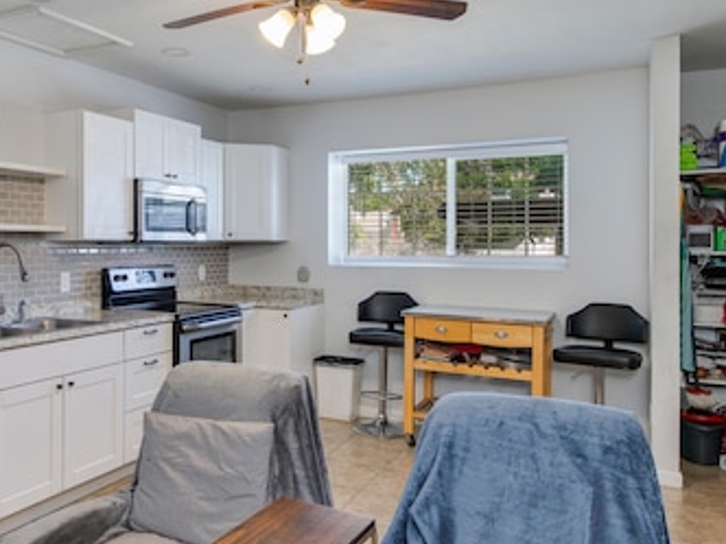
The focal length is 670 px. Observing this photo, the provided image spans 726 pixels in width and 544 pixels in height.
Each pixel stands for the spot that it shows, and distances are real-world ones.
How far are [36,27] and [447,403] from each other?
284 centimetres

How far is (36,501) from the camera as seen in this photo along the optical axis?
9.82 ft

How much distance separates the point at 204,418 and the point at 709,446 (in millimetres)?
3539

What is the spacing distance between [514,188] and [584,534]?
3637mm

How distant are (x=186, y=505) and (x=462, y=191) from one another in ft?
12.1

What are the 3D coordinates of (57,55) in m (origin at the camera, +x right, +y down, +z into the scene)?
(-1.82, -1.29, 3.77)

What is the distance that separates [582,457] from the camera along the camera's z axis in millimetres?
1718

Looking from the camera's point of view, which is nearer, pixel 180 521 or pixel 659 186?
pixel 180 521

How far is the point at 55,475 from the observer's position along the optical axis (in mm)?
3092

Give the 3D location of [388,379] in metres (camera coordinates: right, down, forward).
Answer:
(0.16, 0.82, 5.23)

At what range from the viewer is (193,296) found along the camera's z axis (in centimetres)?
515

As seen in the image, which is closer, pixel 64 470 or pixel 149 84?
pixel 64 470

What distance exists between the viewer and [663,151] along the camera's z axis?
4.01m

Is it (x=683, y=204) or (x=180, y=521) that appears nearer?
(x=180, y=521)

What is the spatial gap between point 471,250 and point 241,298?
1856 mm

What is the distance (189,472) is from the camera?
1983 mm

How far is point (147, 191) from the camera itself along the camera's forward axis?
13.4 feet

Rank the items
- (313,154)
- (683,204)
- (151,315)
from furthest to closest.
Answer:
1. (313,154)
2. (683,204)
3. (151,315)

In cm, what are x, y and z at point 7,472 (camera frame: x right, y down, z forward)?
(-160, 91, 282)

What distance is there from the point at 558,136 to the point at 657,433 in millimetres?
2004

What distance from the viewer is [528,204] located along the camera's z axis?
503 centimetres

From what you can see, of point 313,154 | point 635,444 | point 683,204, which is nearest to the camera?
point 635,444

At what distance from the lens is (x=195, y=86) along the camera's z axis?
4.72 m
